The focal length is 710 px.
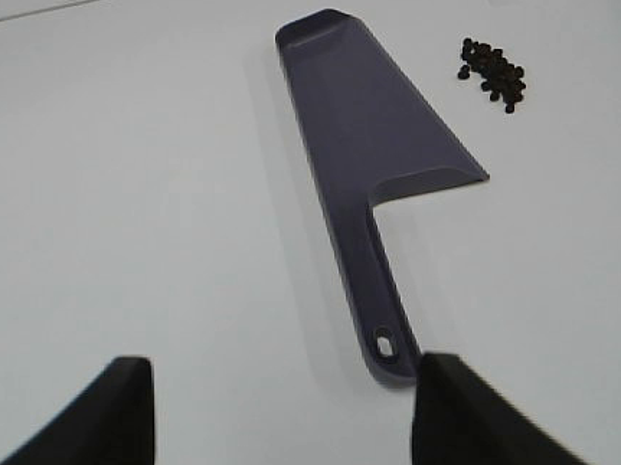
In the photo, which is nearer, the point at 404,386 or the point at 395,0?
the point at 404,386

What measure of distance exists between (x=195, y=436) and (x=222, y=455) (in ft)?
0.06

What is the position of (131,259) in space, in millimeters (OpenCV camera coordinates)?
(-120, 18, 474)

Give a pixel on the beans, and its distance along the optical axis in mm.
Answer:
(493, 72), 569 mm

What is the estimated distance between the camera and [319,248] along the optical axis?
1.542 feet

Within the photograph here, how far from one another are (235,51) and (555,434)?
40.3 centimetres

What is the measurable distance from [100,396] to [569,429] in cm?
33.7

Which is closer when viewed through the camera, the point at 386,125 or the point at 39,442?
the point at 39,442

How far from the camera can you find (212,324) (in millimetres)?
437

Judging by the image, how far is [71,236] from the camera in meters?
0.49

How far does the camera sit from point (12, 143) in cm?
55.9

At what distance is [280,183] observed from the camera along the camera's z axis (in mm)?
510

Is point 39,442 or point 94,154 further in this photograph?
point 94,154

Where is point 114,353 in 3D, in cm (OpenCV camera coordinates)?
(-11.9, 7.3, 42.8)

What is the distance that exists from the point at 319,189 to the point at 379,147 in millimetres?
59

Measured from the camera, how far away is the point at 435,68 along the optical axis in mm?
581

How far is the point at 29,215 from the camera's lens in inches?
19.97

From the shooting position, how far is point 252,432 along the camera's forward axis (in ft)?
1.28
